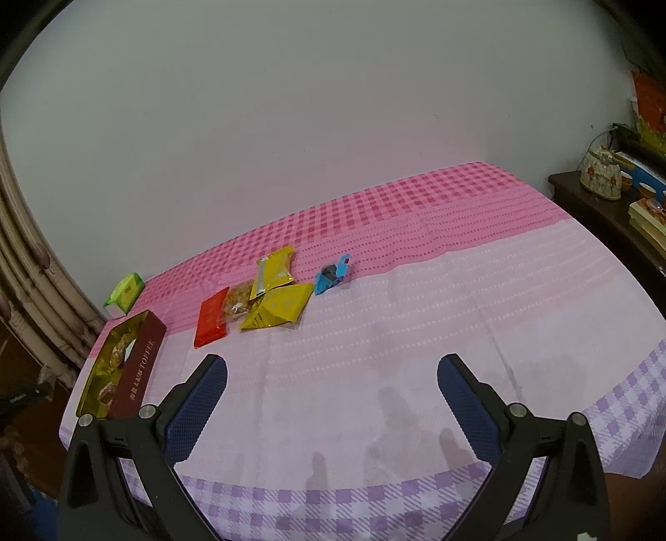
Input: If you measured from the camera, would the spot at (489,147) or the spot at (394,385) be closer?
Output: spot at (394,385)
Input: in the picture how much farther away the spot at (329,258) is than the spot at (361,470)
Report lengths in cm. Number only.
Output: 22.9
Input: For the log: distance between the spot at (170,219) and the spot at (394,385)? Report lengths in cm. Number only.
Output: 65.7
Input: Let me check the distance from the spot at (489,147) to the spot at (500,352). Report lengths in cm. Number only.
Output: 51.9
